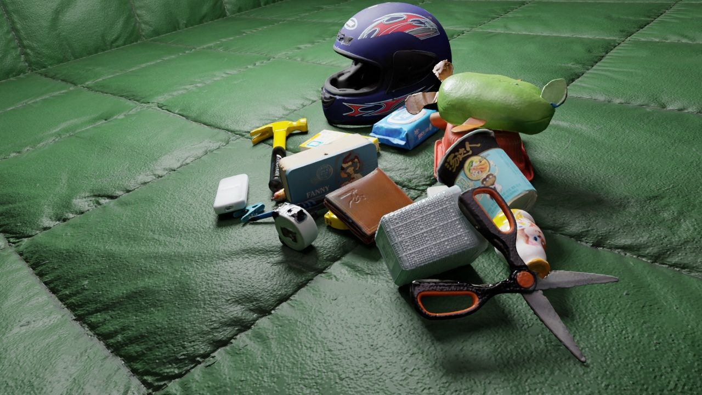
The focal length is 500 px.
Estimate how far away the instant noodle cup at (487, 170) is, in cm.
74.0
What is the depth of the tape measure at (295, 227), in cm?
75.1
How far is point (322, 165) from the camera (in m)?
0.842
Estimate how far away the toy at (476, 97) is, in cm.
84.5
